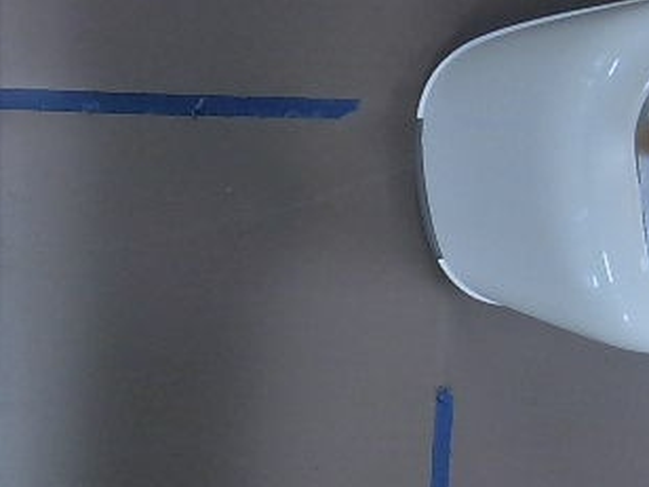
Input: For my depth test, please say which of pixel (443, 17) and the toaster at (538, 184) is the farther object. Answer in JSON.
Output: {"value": "pixel (443, 17)"}
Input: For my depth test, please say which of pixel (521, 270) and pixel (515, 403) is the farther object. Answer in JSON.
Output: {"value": "pixel (515, 403)"}
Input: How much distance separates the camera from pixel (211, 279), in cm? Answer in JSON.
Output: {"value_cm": 48.7}
